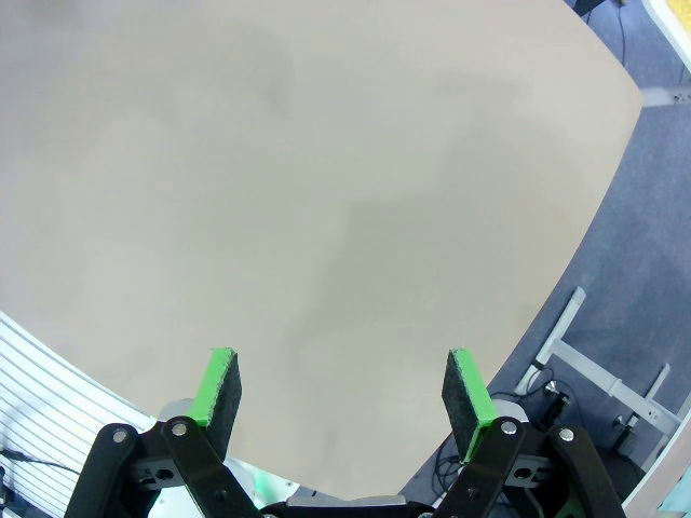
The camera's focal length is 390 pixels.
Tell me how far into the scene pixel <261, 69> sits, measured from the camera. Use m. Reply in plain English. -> Somewhere near 0.283 meters.
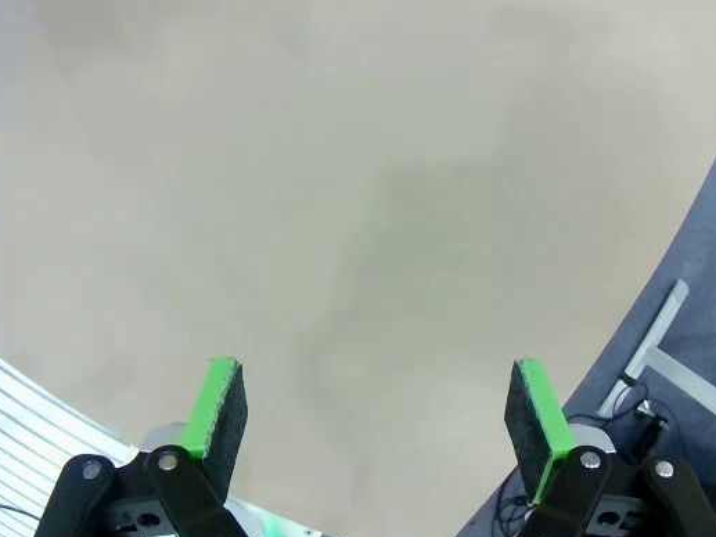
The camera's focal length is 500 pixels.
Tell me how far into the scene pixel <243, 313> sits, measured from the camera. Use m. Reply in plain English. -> Somewhere near 0.328 meters.
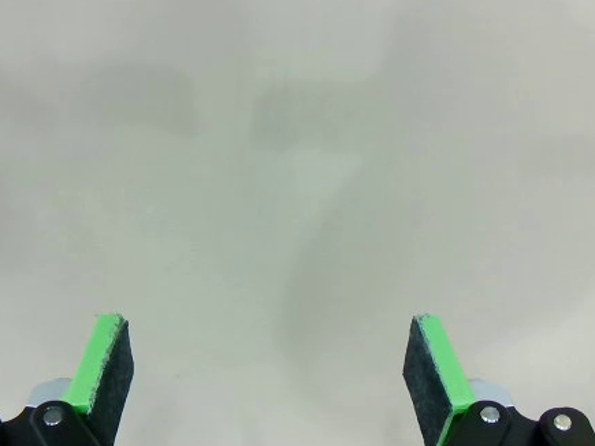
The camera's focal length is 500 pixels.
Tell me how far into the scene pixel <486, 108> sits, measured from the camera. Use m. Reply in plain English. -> Somewhere near 0.284 meters.
